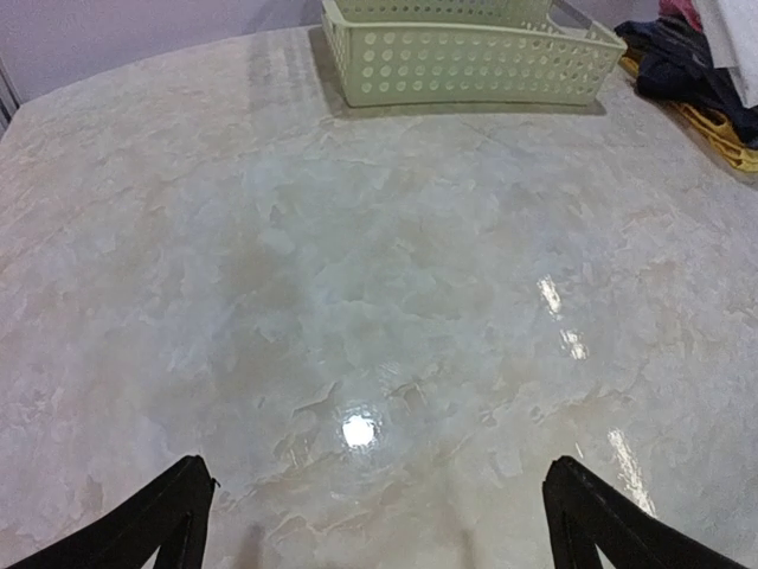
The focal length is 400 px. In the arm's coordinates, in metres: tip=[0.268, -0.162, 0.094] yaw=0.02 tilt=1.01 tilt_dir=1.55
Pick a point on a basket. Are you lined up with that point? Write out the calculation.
Basket: at (400, 52)
Where the gripper would land if it went straight down: (362, 497)
Offset right in the picture: about 0.020 m
Offset up in the picture: about 0.301 m
Picture right, in the arm's axes = (cos(yaw), sin(yaw)) = (cos(0.02), sin(0.02)) = (1.000, 0.020)
Picture up, in the arm's axes = (-sin(yaw), cos(yaw)) = (-0.020, 1.000)
Move = offset right * picture right + offset up * picture up = 0.020 * (1.000, 0.020) + 0.301 * (-0.020, 1.000) = (0.014, 0.301) m
Target = tip + move = (0.268, -0.162) + (0.014, 0.301) = (0.282, 0.139) m
Distance to move = sqrt(0.014^2 + 0.301^2) = 0.301 m
Lined up (within 0.02 m)? 0.301 >= 0.02, so no
